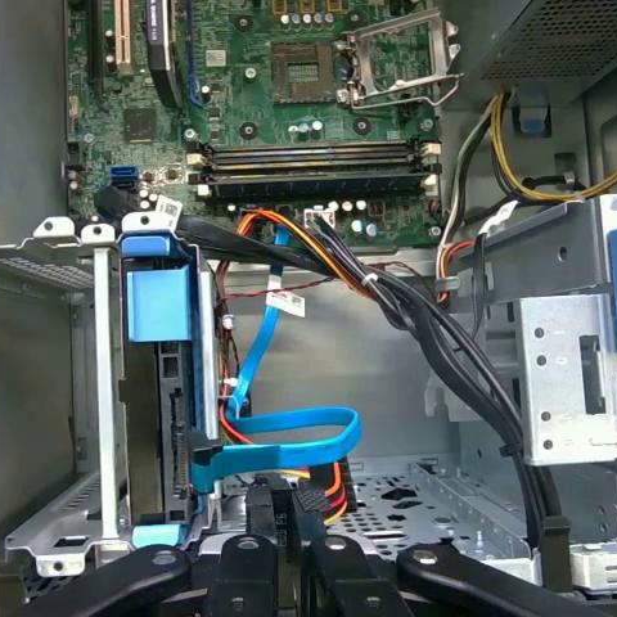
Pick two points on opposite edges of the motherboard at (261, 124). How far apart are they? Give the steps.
Actual size ≈ 24.4 cm
Edge pixels: (68, 124), (436, 124)
Apparent size = 436 − 68 = 368 px
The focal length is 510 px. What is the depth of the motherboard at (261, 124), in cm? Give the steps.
Depth = focal length × actual size / apparent size = 510 × 24.4 / 368 = 33.8 cm
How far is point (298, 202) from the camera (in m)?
0.326
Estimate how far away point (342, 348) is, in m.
0.349
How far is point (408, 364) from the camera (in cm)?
34.8
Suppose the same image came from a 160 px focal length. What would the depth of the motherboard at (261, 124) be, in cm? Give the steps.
Depth = focal length × actual size / apparent size = 160 × 24.4 / 368 = 10.6 cm
